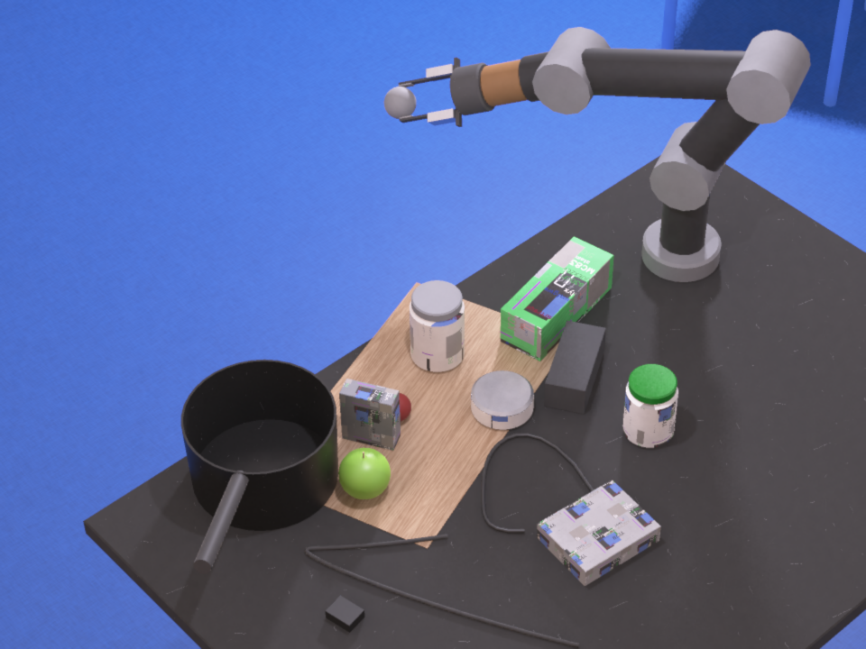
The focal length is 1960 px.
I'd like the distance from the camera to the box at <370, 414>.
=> approximately 258 cm
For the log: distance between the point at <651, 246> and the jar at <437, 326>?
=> approximately 39 cm
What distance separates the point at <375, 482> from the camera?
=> approximately 252 cm
